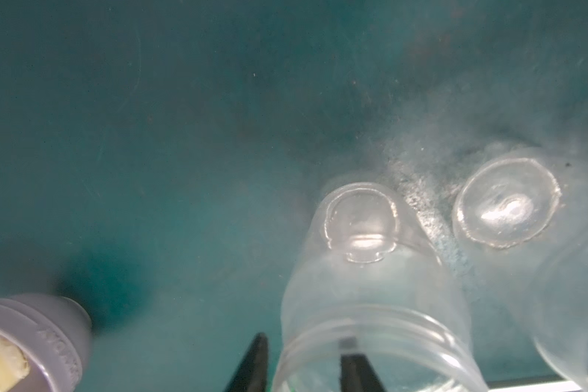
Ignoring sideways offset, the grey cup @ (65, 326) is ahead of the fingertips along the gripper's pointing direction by 9.9 cm.
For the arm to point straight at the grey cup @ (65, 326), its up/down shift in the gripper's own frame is 10.9 cm down.
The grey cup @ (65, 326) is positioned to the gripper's left.
